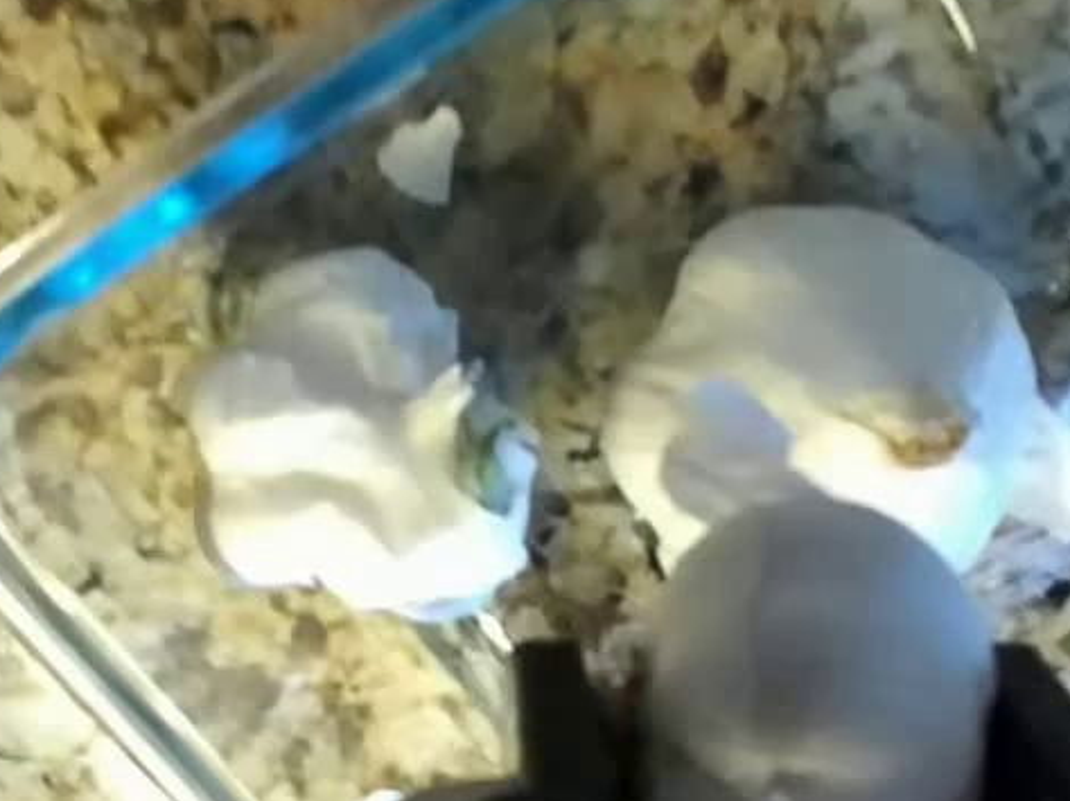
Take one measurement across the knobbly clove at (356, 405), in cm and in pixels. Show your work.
Real size ≈ 4.9 cm
Endpoints: (334, 252), (387, 611)
Size in the image = √((387 - 334)² + (611 - 252)²) = 363 px
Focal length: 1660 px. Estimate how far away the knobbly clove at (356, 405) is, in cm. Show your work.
Distance = focal length × real size / size in the image = 1660 × 4.9 / 363 = 22.4 cm
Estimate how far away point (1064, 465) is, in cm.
25.9
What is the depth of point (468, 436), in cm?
21.7
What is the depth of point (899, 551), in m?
0.16
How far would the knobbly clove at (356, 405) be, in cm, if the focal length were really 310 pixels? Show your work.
Distance = focal length × real size / size in the image = 310 × 4.9 / 363 = 4.2 cm
